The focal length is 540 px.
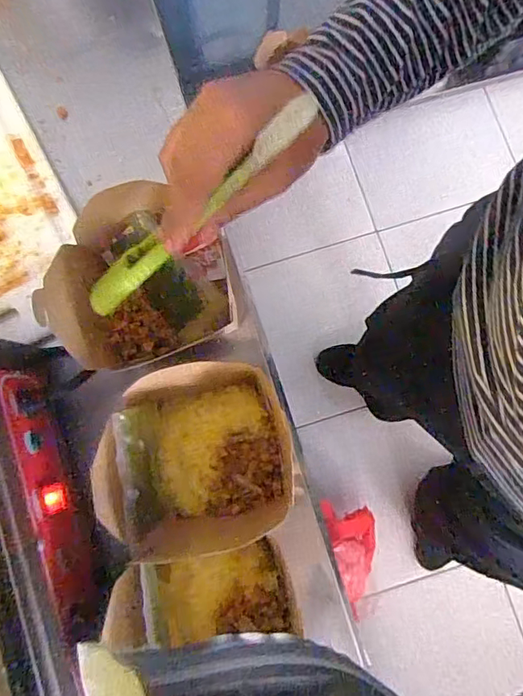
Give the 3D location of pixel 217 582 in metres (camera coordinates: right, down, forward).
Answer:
(-0.033, 0.172, 0.407)

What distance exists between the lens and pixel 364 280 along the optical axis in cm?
137.0

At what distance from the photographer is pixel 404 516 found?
4.155 feet

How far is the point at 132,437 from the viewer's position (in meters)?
0.371

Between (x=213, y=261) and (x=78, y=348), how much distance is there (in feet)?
0.390

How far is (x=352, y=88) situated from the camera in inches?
12.17

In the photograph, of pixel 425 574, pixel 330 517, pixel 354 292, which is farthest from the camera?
pixel 354 292

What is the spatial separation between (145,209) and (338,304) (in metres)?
1.022

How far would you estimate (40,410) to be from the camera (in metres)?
0.396

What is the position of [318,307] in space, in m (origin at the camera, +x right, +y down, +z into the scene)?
(0.147, -0.104, 1.369)

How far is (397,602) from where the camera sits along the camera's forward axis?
3.530ft

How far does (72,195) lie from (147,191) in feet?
0.454

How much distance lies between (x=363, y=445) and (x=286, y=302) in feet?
1.294

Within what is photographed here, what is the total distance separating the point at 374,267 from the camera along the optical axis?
54.09 inches

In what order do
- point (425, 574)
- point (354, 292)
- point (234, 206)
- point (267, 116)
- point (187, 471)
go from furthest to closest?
point (354, 292), point (425, 574), point (187, 471), point (234, 206), point (267, 116)

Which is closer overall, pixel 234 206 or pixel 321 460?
pixel 234 206

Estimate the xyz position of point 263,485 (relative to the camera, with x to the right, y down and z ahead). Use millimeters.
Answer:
(2, 103, 412)

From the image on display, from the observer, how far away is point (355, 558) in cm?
109.2

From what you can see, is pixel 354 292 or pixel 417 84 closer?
pixel 417 84

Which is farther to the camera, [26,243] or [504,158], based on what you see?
[504,158]

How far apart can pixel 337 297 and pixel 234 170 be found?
109.7 centimetres

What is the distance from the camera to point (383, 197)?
1.301 m

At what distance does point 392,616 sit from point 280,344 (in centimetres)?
63.0
